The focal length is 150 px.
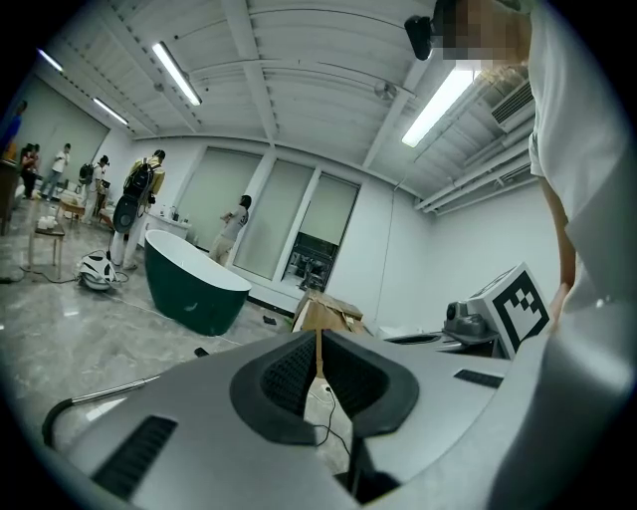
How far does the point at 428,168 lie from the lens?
1870 mm

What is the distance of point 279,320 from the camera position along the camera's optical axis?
207.7 cm

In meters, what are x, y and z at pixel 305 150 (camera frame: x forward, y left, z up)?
(2.367, 0.222, 1.867)

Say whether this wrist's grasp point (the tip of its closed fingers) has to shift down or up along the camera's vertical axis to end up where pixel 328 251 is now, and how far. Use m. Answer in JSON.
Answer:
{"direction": "up", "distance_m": 0.116}

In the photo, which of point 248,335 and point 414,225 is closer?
point 248,335

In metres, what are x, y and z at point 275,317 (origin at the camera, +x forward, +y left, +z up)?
(2.123, 0.637, -0.940)

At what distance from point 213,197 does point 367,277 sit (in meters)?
3.318

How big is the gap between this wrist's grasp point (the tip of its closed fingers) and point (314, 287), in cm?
259.6

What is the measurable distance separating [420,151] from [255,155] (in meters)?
3.010

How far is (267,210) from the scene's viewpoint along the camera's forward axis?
2.582m

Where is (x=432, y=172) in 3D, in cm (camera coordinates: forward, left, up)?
(189.5, -185.7, 133.1)

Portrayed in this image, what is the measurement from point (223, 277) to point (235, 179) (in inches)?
85.34

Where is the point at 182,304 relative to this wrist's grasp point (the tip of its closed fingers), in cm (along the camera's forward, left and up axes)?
(88.8, 116.6, -37.1)

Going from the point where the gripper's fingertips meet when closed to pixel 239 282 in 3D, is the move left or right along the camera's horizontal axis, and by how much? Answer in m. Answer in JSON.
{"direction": "left", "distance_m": 0.866}

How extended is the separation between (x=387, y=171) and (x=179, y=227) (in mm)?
3821

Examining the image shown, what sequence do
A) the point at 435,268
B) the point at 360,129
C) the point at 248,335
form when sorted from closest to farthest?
the point at 248,335, the point at 360,129, the point at 435,268

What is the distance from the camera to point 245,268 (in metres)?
2.514

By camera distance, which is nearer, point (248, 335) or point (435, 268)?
point (248, 335)

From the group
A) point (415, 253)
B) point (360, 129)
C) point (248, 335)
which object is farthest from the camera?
point (415, 253)

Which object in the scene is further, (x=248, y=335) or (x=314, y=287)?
(x=314, y=287)

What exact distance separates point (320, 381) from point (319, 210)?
2461 millimetres

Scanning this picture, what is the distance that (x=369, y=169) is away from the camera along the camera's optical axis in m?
2.304

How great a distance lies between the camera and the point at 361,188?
2490mm

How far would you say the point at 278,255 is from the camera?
8.329ft

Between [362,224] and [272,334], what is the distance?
2115mm

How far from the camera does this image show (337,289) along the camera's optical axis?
2.351 m

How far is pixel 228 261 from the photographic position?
7.984 feet
